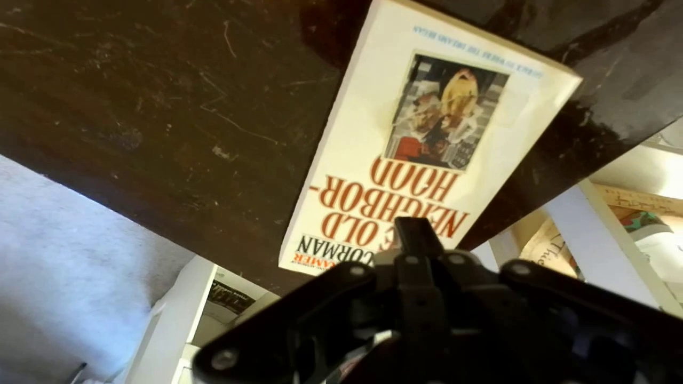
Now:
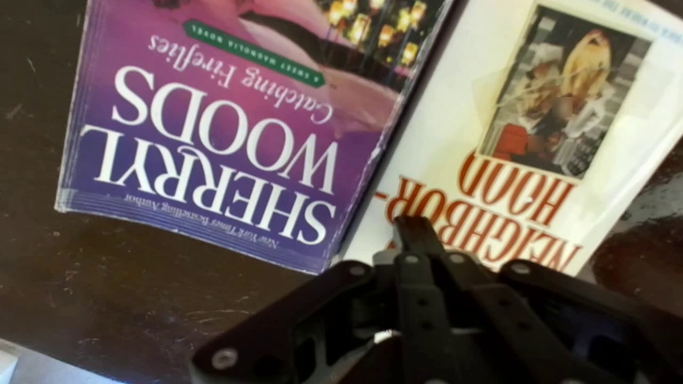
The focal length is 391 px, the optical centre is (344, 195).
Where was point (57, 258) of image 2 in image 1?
out of view
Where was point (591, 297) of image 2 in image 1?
on the gripper
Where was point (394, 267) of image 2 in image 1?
on the gripper
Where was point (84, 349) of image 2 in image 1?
out of view
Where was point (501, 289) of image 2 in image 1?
on the gripper
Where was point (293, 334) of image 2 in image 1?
on the gripper
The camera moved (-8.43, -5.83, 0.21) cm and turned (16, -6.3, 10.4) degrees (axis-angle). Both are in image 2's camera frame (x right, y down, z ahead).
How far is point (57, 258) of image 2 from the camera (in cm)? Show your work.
Same point in image 1: out of view, so can't triangulate
Estimated depth: about 20.2 cm
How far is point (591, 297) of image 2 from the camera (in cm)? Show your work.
Same point in image 1: it moves with the camera, so can't triangulate
Estimated depth: about 10.6 cm
